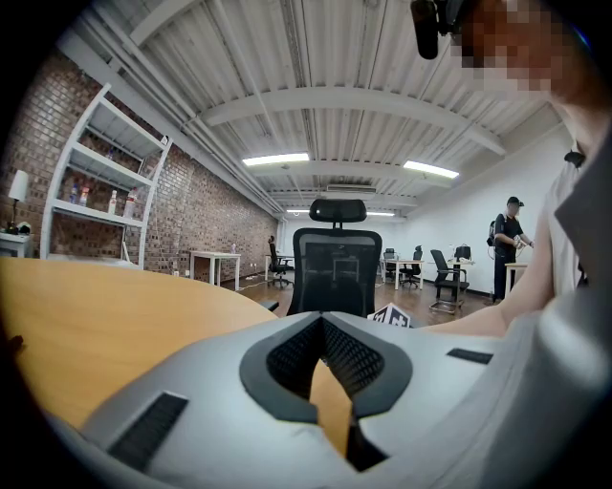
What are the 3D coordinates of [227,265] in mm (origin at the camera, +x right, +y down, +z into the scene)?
(-1833, 541, 2743)

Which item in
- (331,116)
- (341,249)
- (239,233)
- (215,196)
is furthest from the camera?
(239,233)

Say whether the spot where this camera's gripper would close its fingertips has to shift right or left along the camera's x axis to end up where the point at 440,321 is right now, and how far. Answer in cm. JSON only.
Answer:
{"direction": "right", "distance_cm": 155.9}

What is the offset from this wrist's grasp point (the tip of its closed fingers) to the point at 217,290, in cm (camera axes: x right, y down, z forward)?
(-27.0, 8.6, 22.6)

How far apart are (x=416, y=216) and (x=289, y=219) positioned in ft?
13.626

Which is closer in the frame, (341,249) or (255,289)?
(341,249)

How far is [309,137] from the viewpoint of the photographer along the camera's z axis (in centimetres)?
225.2

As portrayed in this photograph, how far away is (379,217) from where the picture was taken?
4686 millimetres

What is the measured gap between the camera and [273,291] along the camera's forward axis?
2.563 metres

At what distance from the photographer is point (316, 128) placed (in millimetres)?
2049

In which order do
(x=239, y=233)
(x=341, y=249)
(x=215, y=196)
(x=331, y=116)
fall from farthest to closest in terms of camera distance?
(x=239, y=233), (x=215, y=196), (x=331, y=116), (x=341, y=249)

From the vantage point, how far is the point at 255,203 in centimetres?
390.0

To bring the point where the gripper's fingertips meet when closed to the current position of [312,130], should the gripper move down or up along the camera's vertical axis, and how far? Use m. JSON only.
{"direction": "up", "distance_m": 1.889}

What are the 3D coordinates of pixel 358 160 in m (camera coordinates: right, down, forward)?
(0.936, -1.695, 2.832)

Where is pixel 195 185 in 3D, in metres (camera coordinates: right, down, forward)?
(-1.974, -0.892, 1.924)

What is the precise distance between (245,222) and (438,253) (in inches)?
162.03

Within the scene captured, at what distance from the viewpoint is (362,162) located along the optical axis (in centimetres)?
281.6

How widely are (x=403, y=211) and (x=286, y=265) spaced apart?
169.74 inches

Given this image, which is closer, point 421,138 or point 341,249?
point 341,249

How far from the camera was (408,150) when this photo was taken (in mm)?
2209

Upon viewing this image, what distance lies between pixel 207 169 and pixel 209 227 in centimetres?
107.8

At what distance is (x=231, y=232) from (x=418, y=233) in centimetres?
516.4

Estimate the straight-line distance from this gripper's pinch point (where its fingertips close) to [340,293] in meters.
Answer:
0.650

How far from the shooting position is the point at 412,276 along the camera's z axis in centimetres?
354.1

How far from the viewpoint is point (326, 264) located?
0.745 metres

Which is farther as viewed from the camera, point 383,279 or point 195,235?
point 383,279

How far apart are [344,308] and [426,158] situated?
10.888ft
